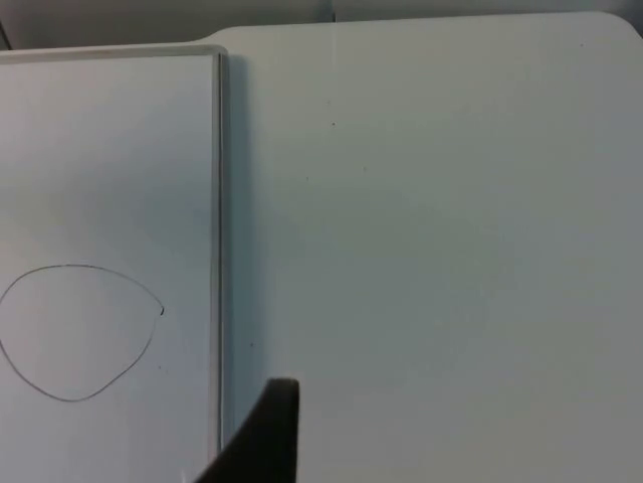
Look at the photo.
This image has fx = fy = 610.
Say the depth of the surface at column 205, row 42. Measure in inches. Approximately 27 in.
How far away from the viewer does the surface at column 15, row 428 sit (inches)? 16 in from the camera.
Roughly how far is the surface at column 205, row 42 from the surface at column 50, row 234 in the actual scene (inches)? It comes to 12 in.
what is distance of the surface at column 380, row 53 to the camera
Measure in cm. Maybe 68 cm.
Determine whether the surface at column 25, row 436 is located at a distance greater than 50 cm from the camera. Nope
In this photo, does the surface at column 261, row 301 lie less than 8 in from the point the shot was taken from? Nope
